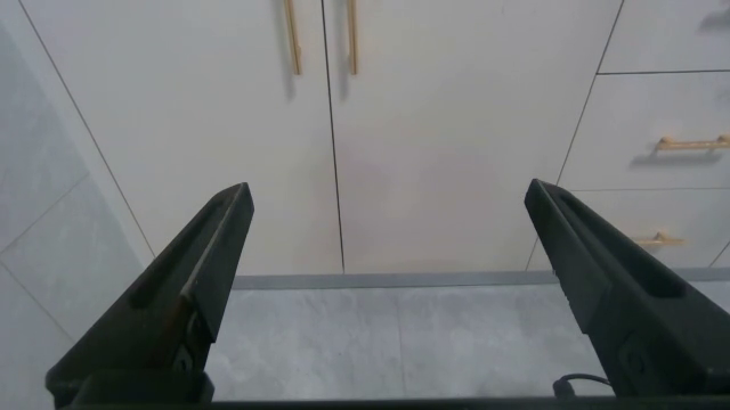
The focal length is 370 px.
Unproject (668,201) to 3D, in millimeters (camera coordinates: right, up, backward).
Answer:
(570, 15, -678)

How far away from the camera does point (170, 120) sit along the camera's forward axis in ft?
1.84

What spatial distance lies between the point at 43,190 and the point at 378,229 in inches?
20.72

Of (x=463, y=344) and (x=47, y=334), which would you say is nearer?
(x=47, y=334)

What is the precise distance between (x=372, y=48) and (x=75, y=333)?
645mm

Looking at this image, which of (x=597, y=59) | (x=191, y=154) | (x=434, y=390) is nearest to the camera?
(x=597, y=59)

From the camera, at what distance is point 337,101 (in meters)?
0.55

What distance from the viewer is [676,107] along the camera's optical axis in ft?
1.83

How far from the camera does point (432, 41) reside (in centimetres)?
49.1

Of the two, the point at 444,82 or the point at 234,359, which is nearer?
the point at 444,82

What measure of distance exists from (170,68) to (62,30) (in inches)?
5.26

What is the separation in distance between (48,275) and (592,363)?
0.98 m

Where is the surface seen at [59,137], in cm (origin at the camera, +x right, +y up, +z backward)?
(-45.4, 10.9, -55.9)

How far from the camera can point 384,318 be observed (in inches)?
33.03

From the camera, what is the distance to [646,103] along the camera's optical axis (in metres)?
0.55

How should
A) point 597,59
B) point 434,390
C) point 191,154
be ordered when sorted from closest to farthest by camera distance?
point 597,59
point 191,154
point 434,390

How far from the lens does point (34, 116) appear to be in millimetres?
520

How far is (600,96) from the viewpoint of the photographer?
21.32 inches

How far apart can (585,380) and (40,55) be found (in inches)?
41.76

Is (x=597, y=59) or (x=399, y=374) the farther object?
(x=399, y=374)

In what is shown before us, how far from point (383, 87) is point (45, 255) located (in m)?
0.55

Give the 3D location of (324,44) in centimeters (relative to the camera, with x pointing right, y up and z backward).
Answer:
(-4.9, 21.9, -49.4)

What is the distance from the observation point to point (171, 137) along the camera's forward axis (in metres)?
0.58
